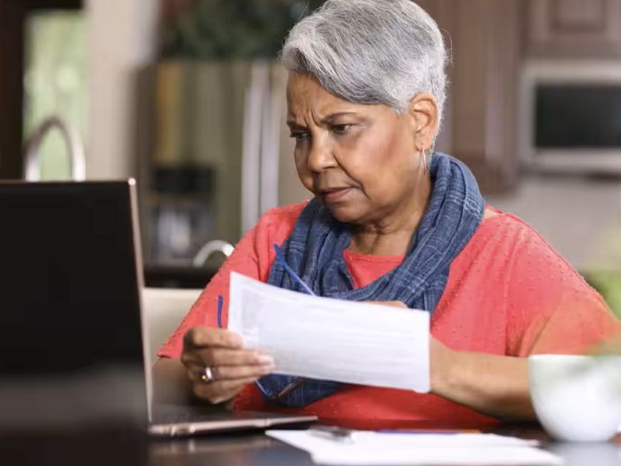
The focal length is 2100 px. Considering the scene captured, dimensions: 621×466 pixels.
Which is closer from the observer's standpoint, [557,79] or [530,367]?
[530,367]

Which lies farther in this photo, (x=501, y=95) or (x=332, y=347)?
(x=501, y=95)

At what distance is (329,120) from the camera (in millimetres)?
2894

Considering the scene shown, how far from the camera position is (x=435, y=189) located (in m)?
3.08

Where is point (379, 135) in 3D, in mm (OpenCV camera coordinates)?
(96, -136, 2938)

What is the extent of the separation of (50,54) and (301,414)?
9895 millimetres

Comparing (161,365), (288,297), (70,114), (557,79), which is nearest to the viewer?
(288,297)

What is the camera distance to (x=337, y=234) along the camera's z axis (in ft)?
10.5

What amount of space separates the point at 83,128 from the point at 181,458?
10949mm

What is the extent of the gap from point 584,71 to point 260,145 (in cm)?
132

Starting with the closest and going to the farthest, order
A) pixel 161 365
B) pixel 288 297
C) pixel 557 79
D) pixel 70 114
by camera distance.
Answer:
pixel 288 297
pixel 161 365
pixel 557 79
pixel 70 114

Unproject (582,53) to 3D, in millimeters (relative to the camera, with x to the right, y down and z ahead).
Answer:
(1082, -717, 8413)

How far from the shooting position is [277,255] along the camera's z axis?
3131 mm

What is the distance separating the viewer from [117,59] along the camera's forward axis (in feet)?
28.8

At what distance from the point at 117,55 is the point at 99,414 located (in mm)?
6772

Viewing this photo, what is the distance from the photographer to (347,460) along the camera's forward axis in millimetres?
1856

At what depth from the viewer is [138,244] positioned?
200 centimetres

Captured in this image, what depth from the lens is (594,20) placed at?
8379 mm

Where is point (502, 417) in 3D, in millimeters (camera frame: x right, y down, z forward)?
(233, 223, 2554)

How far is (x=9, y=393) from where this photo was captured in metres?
2.18

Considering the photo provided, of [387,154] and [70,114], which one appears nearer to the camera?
[387,154]

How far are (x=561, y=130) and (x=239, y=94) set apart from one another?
1.27 m

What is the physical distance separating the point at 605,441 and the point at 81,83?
10720 mm
